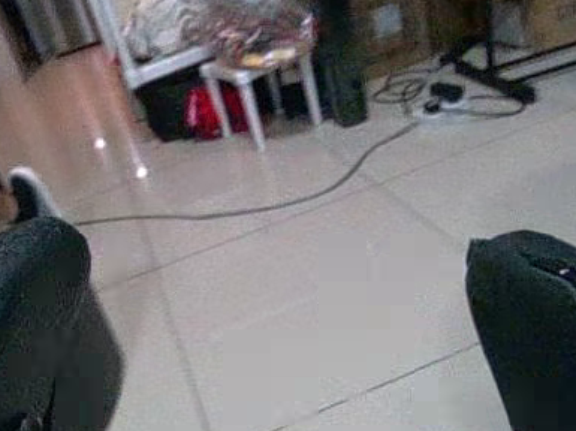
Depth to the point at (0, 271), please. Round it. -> Looks like 3 inches.
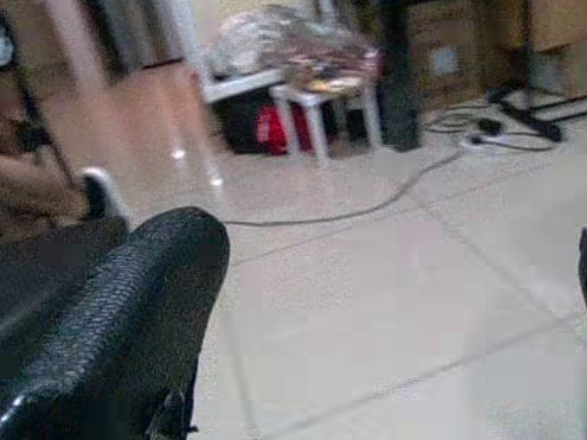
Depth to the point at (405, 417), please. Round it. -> Looks like 35 inches.
